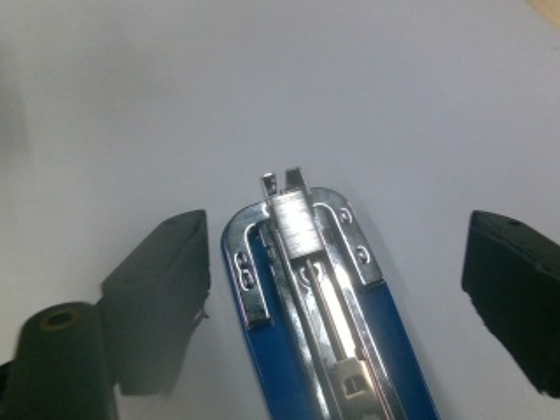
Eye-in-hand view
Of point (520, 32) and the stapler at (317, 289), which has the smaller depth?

The stapler at (317, 289) is closer.

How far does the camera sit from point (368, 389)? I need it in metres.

0.11 metres.

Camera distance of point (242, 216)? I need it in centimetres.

It's roughly 15 centimetres from the lens.

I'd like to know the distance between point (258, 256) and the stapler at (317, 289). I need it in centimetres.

Around 3 centimetres, point to point.

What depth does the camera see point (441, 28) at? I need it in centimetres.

That's 22 centimetres.

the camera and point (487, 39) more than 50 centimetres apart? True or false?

false

